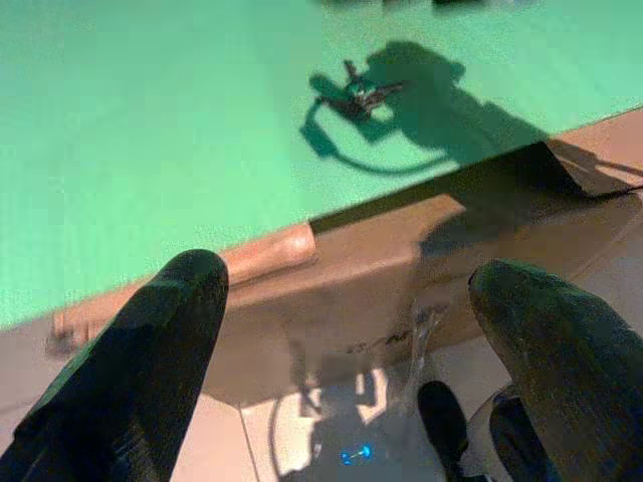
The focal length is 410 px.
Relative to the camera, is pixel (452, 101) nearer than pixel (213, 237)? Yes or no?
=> no
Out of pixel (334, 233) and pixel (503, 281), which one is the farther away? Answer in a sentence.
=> Between pixel (334, 233) and pixel (503, 281), the one lying at greater depth is pixel (334, 233).
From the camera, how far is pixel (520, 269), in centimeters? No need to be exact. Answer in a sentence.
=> From where the picture was taken, pixel (520, 269) is about 9 cm away.
